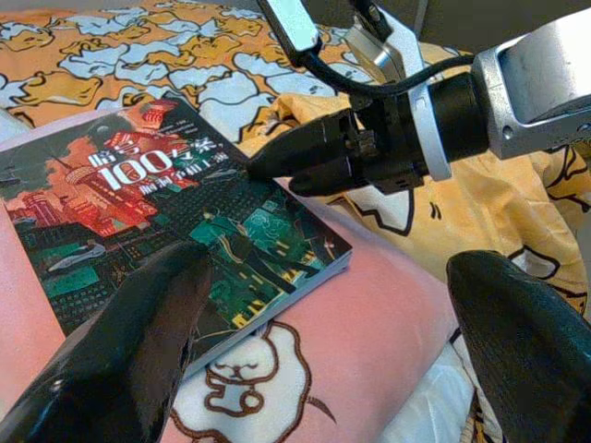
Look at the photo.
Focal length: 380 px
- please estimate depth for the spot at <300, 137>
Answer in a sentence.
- Looking through the camera, the spot at <300, 137> is about 23.1 centimetres away.
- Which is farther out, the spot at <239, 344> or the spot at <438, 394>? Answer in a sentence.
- Seen from the camera, of the spot at <239, 344> and the spot at <438, 394> the further one is the spot at <438, 394>.
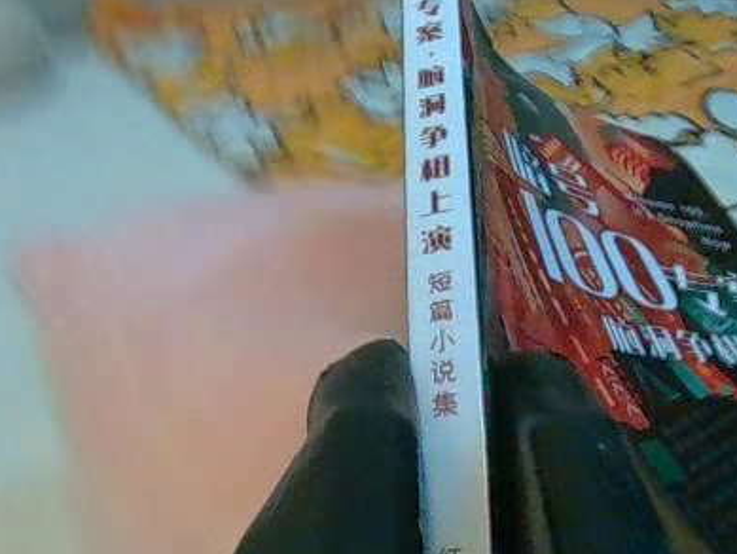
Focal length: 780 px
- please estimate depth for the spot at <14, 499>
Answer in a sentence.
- Looking through the camera, the spot at <14, 499> is about 33.7 centimetres away.
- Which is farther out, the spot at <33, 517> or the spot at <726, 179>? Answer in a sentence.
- Seen from the camera, of the spot at <33, 517> and the spot at <726, 179> the further one is the spot at <726, 179>.
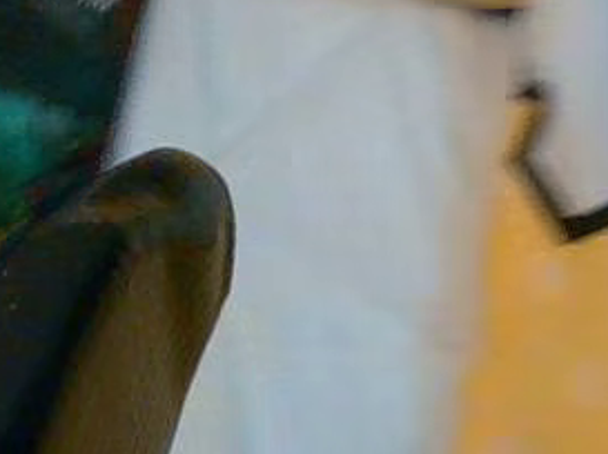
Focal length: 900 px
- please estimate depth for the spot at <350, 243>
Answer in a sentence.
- Looking through the camera, the spot at <350, 243> is about 24.6 centimetres away.
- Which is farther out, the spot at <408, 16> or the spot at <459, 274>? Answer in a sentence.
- Seen from the camera, of the spot at <408, 16> and the spot at <459, 274> the further one is the spot at <408, 16>.
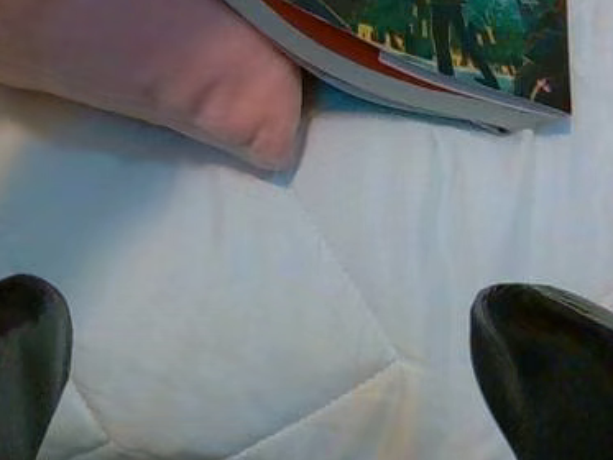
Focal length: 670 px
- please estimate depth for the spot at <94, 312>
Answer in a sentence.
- Looking through the camera, the spot at <94, 312> is about 24.5 centimetres away.
